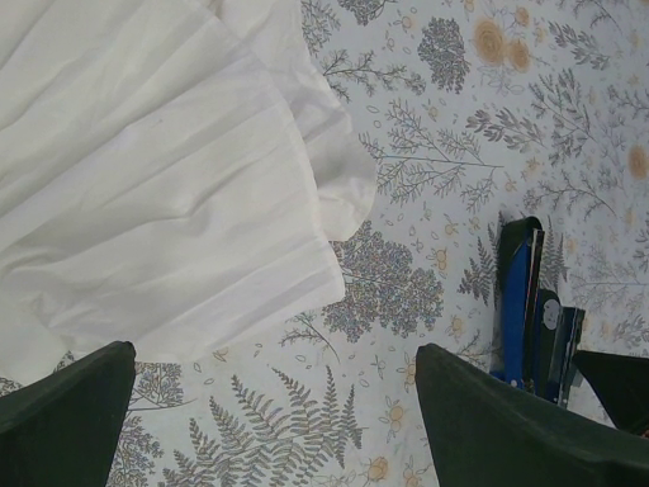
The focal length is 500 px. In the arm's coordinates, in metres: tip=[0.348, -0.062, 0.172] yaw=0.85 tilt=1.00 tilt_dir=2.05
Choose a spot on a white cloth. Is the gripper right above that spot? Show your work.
White cloth: at (94, 170)
Going straight down, the gripper lands at: (158, 328)
Gap right in the picture ≈ -0.032 m
Gap up in the picture ≈ 0.080 m
Picture right, in the arm's axes = (cos(yaw), sin(yaw)) = (cos(0.85), sin(0.85)) = (0.660, 0.751)
Picture up, in the arm's axes = (-sin(yaw), cos(yaw)) = (-0.751, 0.660)
Move = gap right × picture right + gap up × picture up = -0.032 × (0.660, 0.751) + 0.080 × (-0.751, 0.660) = (-0.081, 0.029) m
Target = tip + move = (0.348, -0.062) + (-0.081, 0.029) = (0.267, -0.033) m
Distance to move = √((-0.081)² + 0.029²) = 0.086 m
Lined up (within 0.02 m)? 0.086 ≥ 0.02, so no
